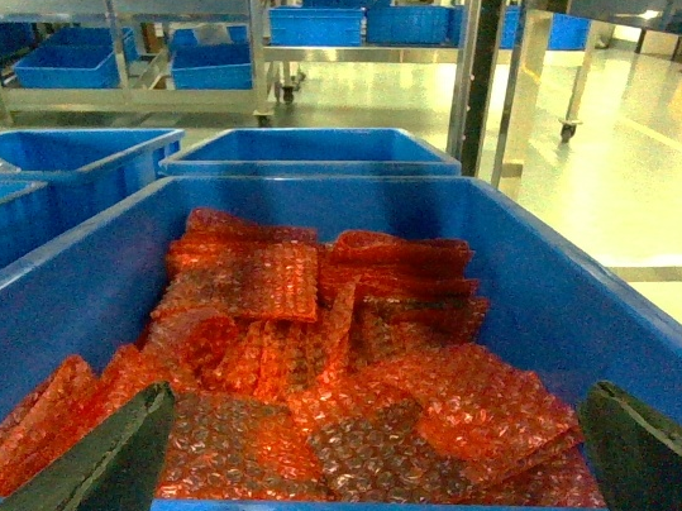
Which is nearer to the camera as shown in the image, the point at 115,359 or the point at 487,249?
the point at 115,359

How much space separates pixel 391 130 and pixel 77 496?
3.268 feet

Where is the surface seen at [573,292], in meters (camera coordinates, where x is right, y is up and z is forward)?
(0.138, -0.022, 0.303)

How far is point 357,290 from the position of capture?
17.91 inches

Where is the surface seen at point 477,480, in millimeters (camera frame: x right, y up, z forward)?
(66, -109, 241)

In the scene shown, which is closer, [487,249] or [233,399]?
[233,399]

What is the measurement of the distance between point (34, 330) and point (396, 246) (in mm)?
306

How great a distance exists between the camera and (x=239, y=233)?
0.523m

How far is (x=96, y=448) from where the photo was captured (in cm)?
7.5

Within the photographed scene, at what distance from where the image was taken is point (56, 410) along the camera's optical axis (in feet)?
0.864

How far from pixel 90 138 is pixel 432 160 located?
67.8cm

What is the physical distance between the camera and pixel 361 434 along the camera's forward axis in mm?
270

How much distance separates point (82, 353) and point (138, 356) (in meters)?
0.058

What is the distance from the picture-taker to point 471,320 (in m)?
0.464

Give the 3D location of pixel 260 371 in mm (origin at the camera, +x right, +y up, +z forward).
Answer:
(-54, -78, 335)

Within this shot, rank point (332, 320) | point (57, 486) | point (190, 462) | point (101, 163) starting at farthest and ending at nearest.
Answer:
point (101, 163), point (332, 320), point (190, 462), point (57, 486)

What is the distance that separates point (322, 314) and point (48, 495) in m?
0.355

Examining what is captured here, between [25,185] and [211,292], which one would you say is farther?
[25,185]

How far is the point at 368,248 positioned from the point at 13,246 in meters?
0.342

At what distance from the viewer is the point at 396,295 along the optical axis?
0.467 meters

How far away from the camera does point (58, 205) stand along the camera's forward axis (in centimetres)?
56.5

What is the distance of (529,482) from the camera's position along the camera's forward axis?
0.800ft

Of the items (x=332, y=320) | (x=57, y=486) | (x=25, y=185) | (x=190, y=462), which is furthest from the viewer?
(x=25, y=185)
